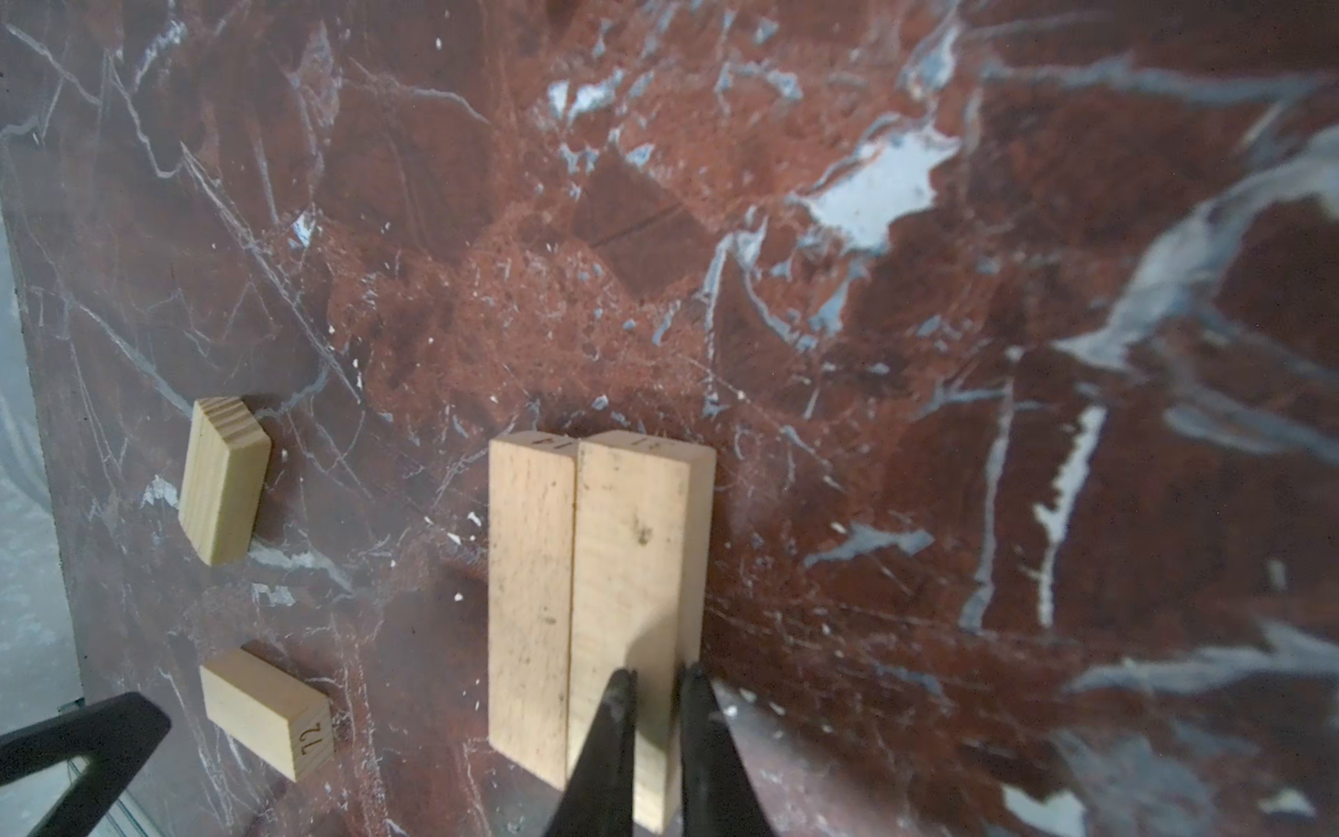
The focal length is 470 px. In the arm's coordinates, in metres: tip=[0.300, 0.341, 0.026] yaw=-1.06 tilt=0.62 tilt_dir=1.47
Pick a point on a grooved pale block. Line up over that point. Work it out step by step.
Grooved pale block: pixel (230, 443)
Where the gripper would land: (647, 689)
Gap right in the picture ≈ -0.177 m
Gap up in the picture ≈ 0.033 m
Picture right, in the arm's axes = (cos(yaw), sin(yaw)) = (cos(-1.06), sin(-1.06)) = (0.489, -0.872)
Picture up, in the arm's axes = (-sin(yaw), cos(yaw)) = (0.872, 0.489)
Move = gap right · picture right + gap up · picture up = -0.177 · (0.489, -0.872) + 0.033 · (0.872, 0.489) = (-0.058, 0.170) m
New position = tip + move = (0.300, 0.341) + (-0.058, 0.170) = (0.242, 0.511) m
Length of the move = √((-0.058)² + 0.170²) = 0.180 m
Lined up before the move (within 0.02 m)? 0.180 ≥ 0.02, so no
